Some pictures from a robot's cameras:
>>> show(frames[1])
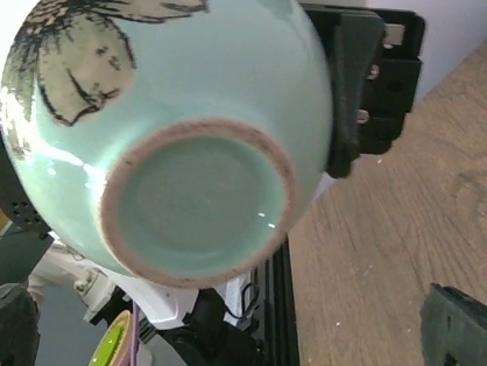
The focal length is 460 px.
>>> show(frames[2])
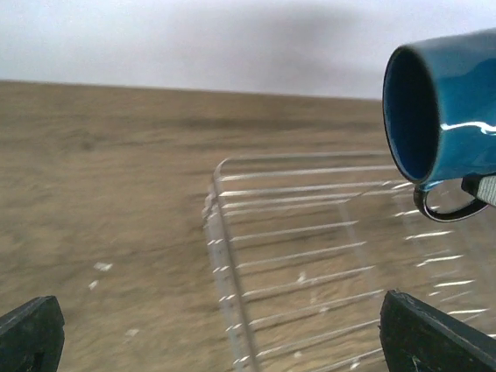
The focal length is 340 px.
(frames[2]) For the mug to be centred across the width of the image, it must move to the left.
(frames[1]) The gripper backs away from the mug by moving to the right.
